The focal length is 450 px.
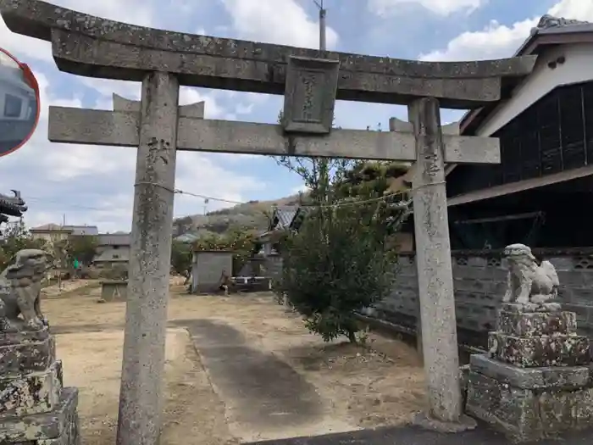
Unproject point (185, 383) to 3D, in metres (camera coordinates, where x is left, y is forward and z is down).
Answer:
(1.80, 7.21, 2.60)

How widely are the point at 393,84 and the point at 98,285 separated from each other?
30.0 metres

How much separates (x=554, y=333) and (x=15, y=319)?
530cm

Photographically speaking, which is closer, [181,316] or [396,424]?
[396,424]

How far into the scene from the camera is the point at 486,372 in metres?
5.12

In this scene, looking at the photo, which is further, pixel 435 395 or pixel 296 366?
pixel 296 366

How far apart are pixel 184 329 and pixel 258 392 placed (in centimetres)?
653

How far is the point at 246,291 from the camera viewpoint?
80.0 ft

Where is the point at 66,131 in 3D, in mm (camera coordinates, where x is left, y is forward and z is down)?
(2274, 4414, -896)

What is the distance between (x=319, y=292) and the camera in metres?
8.66

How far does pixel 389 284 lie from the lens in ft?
29.5

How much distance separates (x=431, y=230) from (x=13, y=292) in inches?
171

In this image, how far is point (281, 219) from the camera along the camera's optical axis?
29.3 metres

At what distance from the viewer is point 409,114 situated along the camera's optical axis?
5.65 meters

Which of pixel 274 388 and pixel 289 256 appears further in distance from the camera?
pixel 289 256

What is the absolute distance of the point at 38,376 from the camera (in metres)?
3.61

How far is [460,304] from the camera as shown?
8289 mm

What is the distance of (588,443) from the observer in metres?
4.38

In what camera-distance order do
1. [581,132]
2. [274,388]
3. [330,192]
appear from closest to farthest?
[274,388] → [581,132] → [330,192]

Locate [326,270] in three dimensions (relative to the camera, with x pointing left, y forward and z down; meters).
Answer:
(-0.58, 8.59, 0.93)

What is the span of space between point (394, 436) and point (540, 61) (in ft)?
27.8

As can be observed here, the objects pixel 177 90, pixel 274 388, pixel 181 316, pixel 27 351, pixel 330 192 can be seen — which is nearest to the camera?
pixel 27 351

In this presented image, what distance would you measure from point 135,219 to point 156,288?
2.38ft
